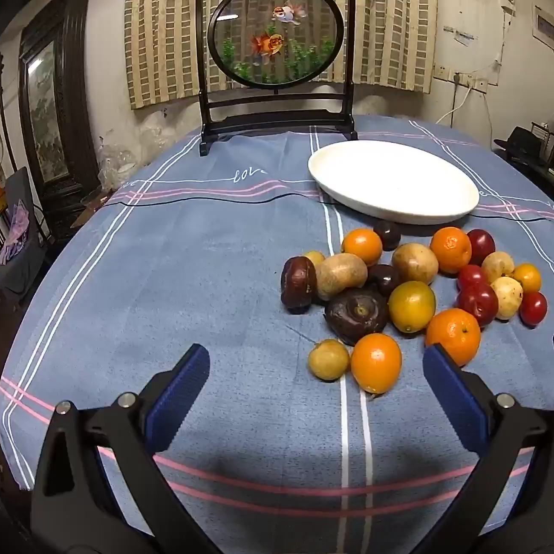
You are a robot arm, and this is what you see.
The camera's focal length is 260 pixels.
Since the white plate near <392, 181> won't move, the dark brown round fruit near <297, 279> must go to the right in the image to meet it.
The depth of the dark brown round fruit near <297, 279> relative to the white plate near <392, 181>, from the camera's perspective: closer.
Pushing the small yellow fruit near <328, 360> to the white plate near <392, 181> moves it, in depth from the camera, farther
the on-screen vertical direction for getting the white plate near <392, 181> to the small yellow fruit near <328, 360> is down
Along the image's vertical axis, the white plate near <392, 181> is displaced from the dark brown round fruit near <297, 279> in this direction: up.
